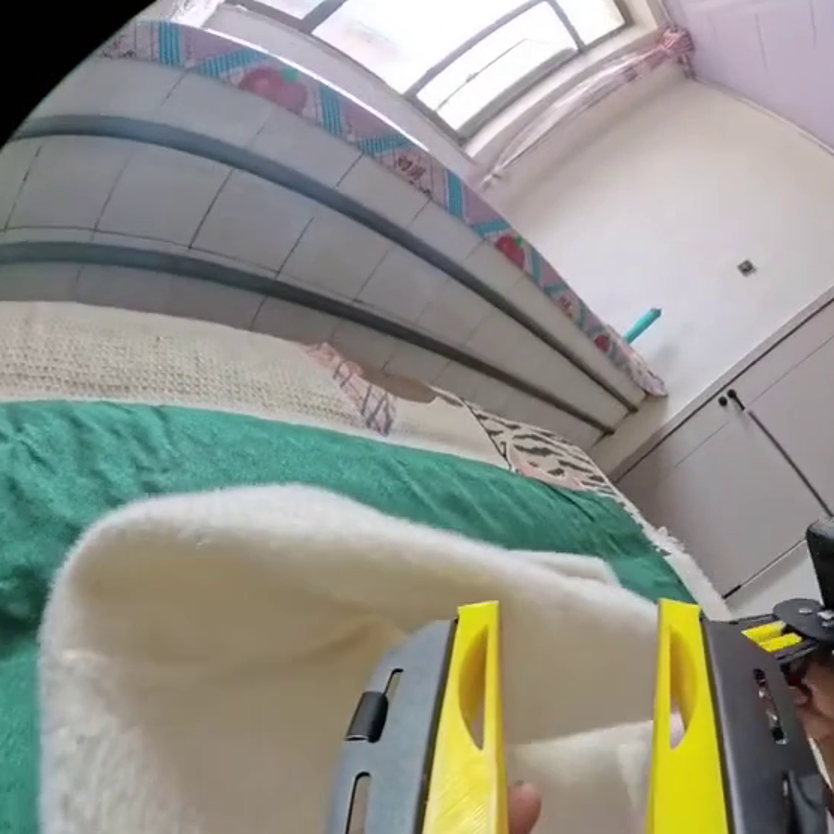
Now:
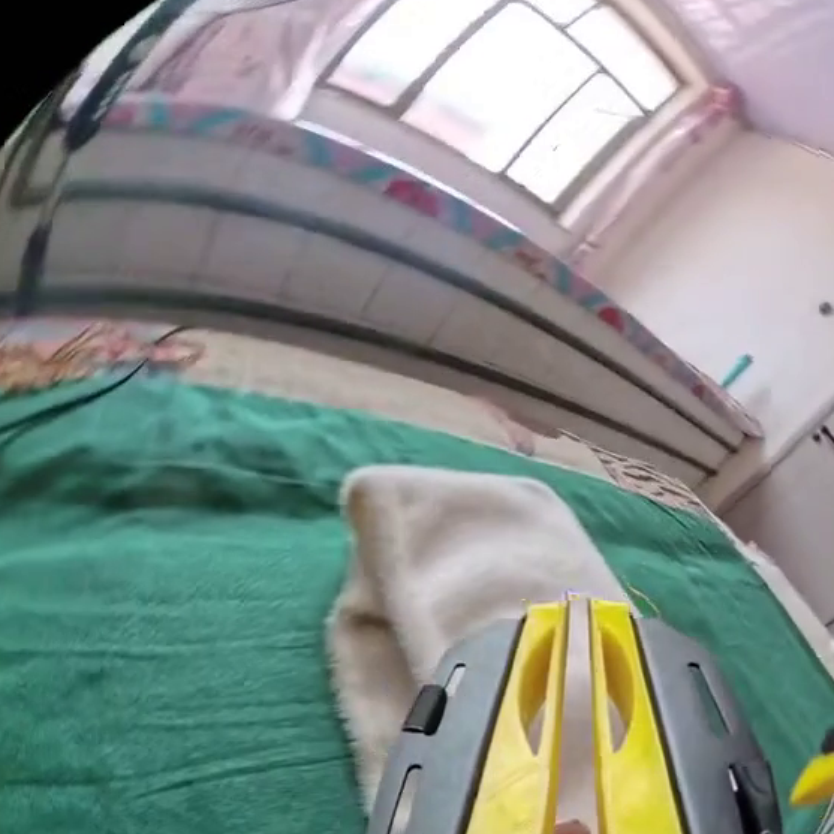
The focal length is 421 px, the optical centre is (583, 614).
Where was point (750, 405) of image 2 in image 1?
[655, 361]
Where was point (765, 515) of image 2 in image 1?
[662, 482]
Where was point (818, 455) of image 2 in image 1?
[722, 420]
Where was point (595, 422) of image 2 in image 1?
[477, 373]
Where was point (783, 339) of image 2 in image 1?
[697, 294]
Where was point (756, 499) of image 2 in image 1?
[654, 463]
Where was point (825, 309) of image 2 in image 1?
[746, 268]
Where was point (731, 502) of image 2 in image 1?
[626, 466]
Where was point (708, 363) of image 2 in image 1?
[613, 313]
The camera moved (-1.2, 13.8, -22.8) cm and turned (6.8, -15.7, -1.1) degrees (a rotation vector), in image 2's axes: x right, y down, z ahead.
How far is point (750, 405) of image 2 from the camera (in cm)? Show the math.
Match in image 1: (655, 361)
Lens distortion: too large to triangulate
Depth by eye: about 281.1 cm
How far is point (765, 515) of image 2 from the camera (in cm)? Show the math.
Match in image 1: (662, 482)
Lens distortion: too large to triangulate
Depth by eye: about 289.9 cm
